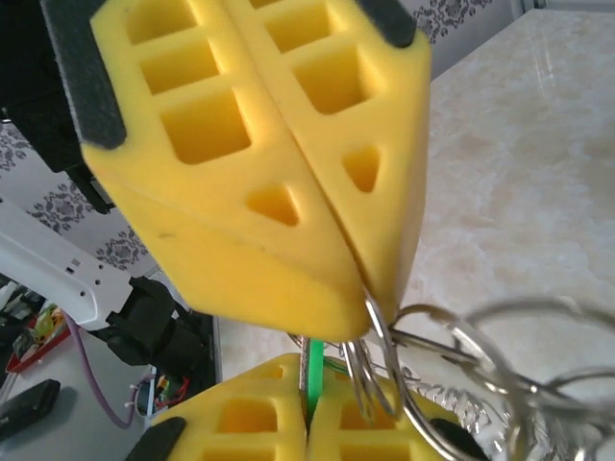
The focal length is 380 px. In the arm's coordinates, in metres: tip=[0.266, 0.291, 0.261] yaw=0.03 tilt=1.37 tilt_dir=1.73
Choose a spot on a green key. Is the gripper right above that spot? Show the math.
Green key: at (314, 360)
Spot straight below the gripper: below the image
Offset right in the image ~ 0.010 m
Offset up in the image ~ -0.006 m, ignoring height (the point only appears above the landing spot because of the viewpoint)
Image right, in the arm's axes = (cos(yaw), sin(yaw)) = (cos(0.03), sin(0.03)) = (1.000, 0.030)
Image up, in the arm's axes = (-sin(yaw), cos(yaw)) = (-0.030, 1.000)
Move = offset right * image right + offset up * image up = 0.010 * (1.000, 0.030) + (-0.006) * (-0.030, 1.000) = (0.010, -0.006) m
New position = tip + move = (0.266, 0.291) + (0.010, -0.006) = (0.276, 0.285) m
Distance to move = sqrt(0.010**2 + (-0.006)**2) = 0.012 m
Lined up (within 0.02 m)? 0.012 < 0.02, so yes
